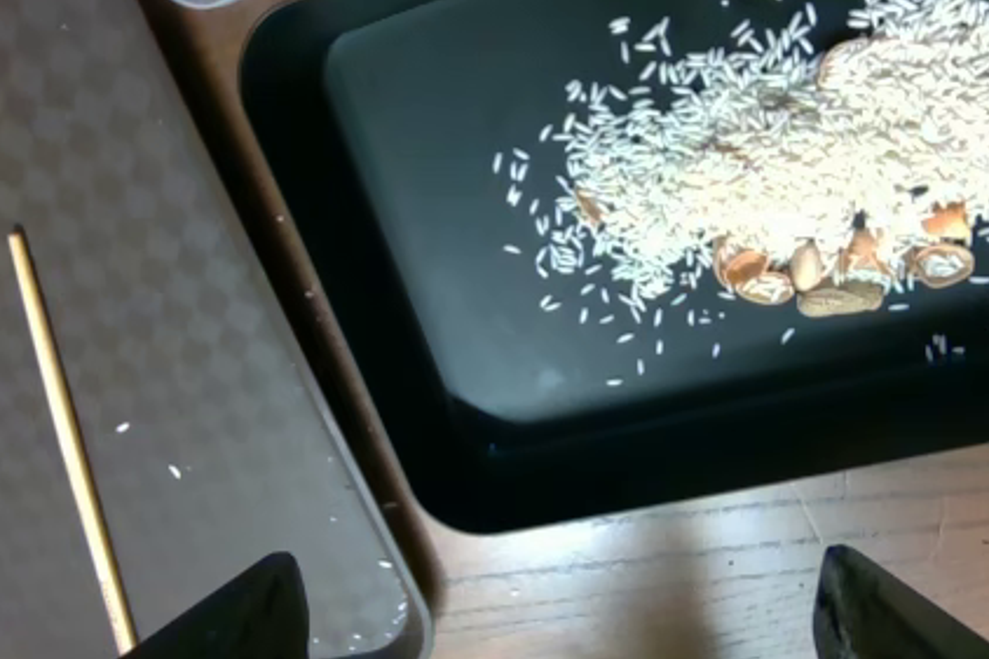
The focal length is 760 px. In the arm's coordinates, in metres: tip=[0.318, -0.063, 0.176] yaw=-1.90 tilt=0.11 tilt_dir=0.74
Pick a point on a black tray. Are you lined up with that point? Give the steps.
Black tray: pixel (408, 69)
Where the gripper would land: (601, 241)
Gap right in the picture ≈ -0.065 m
Gap up in the picture ≈ 0.058 m
Picture right, in the arm's axes = (cos(yaw), sin(yaw)) = (cos(-1.90), sin(-1.90)) = (-0.323, -0.946)
Picture up, in the arm's axes = (-sin(yaw), cos(yaw)) = (0.946, -0.323)
Move = gap right × picture right + gap up × picture up = -0.065 × (-0.323, -0.946) + 0.058 × (0.946, -0.323) = (0.076, 0.043) m
Goal = tip + move = (0.318, -0.063) + (0.076, 0.043) = (0.394, -0.020) m
Length of the move = √(0.076² + 0.043²) = 0.087 m
Lined up (within 0.02 m)? 0.087 ≥ 0.02, so no
